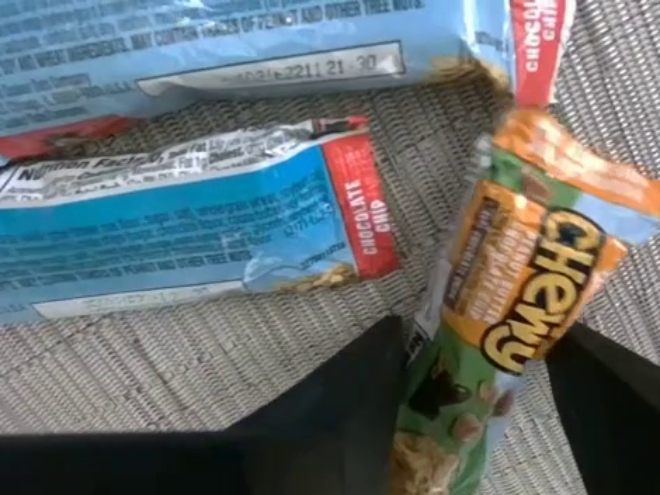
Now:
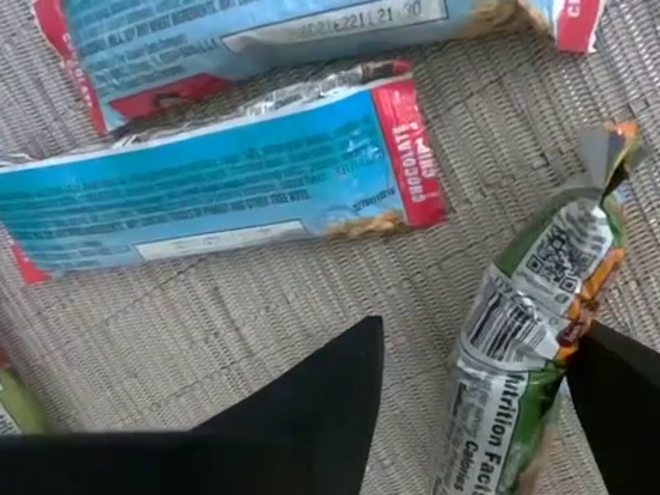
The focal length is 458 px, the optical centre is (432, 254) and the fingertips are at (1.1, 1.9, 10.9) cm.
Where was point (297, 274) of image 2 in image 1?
[233, 323]
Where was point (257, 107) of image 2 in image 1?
[187, 158]
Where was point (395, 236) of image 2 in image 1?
[345, 287]
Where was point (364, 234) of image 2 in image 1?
[312, 288]
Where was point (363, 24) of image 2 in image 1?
[309, 75]
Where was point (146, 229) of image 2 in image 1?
[47, 288]
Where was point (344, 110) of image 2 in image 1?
[293, 168]
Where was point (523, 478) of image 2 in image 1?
out of view
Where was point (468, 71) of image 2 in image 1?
[418, 113]
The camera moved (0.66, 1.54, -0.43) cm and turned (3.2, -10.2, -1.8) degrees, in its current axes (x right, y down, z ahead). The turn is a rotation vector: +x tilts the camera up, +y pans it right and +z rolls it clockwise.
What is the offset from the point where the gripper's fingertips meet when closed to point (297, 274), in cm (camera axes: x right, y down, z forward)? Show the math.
Match in image 1: (233, 323)
Lens distortion: small
With the camera's turn undone = (233, 323) rotated by (-3.2, 10.2, 1.8) degrees = (320, 340)
Shift in y = 340 - 274 = 66 px
Pixels from centre = 340 - 254 = 86 px
Depth = (focal length · move down - pixels from centre · move ahead) / shift = (458 · 1.54 - 86 · (-0.43)) / 66 = (705.32 - (-36.98)) / 66 = 742.3 / 66 = 11.2 cm
Right of the camera = (x - centre x) · depth / focal length = (297 - 432) · 11.2 / 458 = -3.3 cm
Down from the camera = (y - centre y) · depth / focal length = (274 - 254) · 11.2 / 458 = 0.5 cm
Offset = (right, down, depth) - fingertips = (-3.3, 0.5, 11.2) - (1.1, 1.9, 10.9) = (-4.4, -1.4, 0.3) cm
Between the fingers? maybe
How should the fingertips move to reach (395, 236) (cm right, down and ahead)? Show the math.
Match in image 1: (345, 287)
Lens distortion: small
With the camera's turn undone = (345, 287) rotated by (-3.2, 10.2, 1.8) degrees = (426, 311)
Shift in y = 311 - 236 = 75 px
Pixels from centre = 311 - 254 = 57 px
Depth = (focal length · move down - pixels from centre · move ahead) / shift = (458 · 1.54 - 57 · (-0.43)) / 75 = (705.32 - (-24.51)) / 75 = 729.83 / 75 = 9.7 cm
Right of the camera = (x - centre x) · depth / focal length = (395 - 432) · 9.7 / 458 = -0.8 cm
Down from the camera = (y - centre y) · depth / focal length = (236 - 254) · 9.7 / 458 = -0.4 cm
Offset = (right, down, depth) - fingertips = (-0.8, -0.4, 9.7) - (1.1, 1.9, 10.9) = (-1.9, -2.3, -1.2) cm
Between the fingers? no
